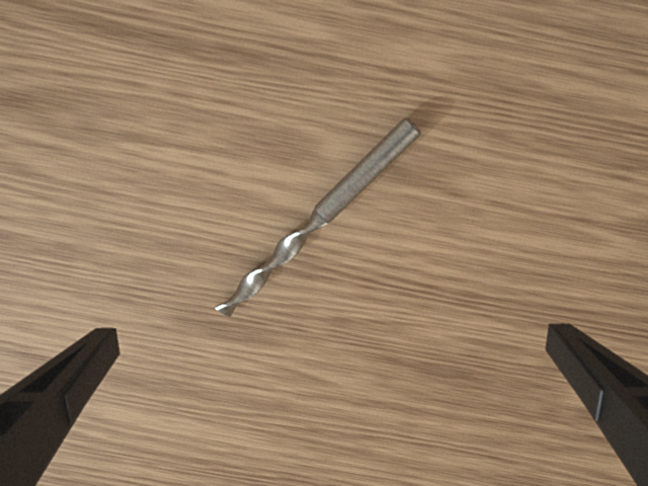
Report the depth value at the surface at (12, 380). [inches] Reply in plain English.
The surface at (12, 380) lies at roughly 8.8 in from the camera.

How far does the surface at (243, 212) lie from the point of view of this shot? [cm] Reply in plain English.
The range from the camera to the surface at (243, 212) is 19.3 cm.

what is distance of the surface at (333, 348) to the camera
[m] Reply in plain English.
The surface at (333, 348) is at a depth of 0.212 m.

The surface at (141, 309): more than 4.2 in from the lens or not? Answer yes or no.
yes

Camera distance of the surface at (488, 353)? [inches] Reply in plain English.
The surface at (488, 353) lies at roughly 8.3 in from the camera.

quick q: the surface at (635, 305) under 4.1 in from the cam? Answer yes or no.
no

